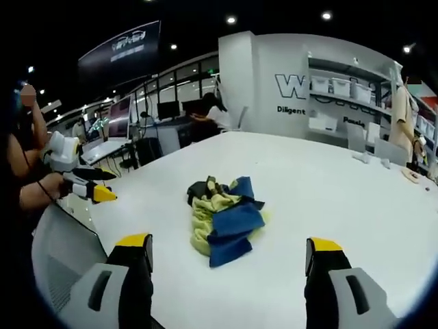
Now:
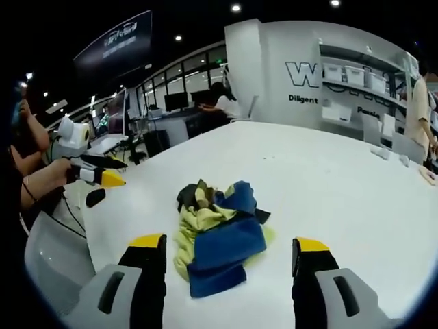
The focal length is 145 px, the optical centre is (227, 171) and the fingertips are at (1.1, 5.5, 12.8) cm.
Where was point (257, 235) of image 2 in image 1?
[258, 215]
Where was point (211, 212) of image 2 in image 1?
[222, 197]
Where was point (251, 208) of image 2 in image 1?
[251, 196]
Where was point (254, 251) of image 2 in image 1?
[257, 225]
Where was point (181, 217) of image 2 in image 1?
[195, 205]
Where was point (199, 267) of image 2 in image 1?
[218, 235]
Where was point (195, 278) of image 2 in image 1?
[214, 247]
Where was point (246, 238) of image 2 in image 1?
[249, 217]
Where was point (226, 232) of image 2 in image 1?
[234, 212]
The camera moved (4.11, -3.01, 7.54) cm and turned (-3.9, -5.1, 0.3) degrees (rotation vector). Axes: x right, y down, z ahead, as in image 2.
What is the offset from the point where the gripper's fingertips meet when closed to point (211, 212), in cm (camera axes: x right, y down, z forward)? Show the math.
In image 1: (222, 197)
Lens distortion: small
Without the rotation = (222, 197) rotated by (3.9, 5.1, -0.3) degrees = (235, 187)
Shift in y = 187 - 212 = -25 px
Pixels from centre = 187 - 171 = 16 px
Depth = (focal length * move down - pixels from centre * move ahead) / shift = (145 * (-3.01) - 16 * 7.54) / (-25) = (-436.45 - 120.64) / (-25) = -557.09 / (-25) = 22.3 cm
Right of the camera: about -2.5 cm
Down from the camera: about 6.6 cm
Offset = (right, down, depth) - fingertips = (-2.5, 6.6, 22.3) - (1.1, 5.5, 12.8) = (-3.6, 1.1, 9.5) cm
Would the fingertips close on that exact spot? no
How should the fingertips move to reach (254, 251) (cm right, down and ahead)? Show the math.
In image 1: (257, 225)
Lens distortion: too large to triangulate
Depth by eye: about 18.7 cm
Right of the camera: about 4.1 cm
Down from the camera: about 11.7 cm
Offset = (right, down, depth) - fingertips = (4.1, 11.7, 18.7) - (1.1, 5.5, 12.8) = (3.0, 6.2, 5.9) cm
Would the fingertips close on that exact spot? no
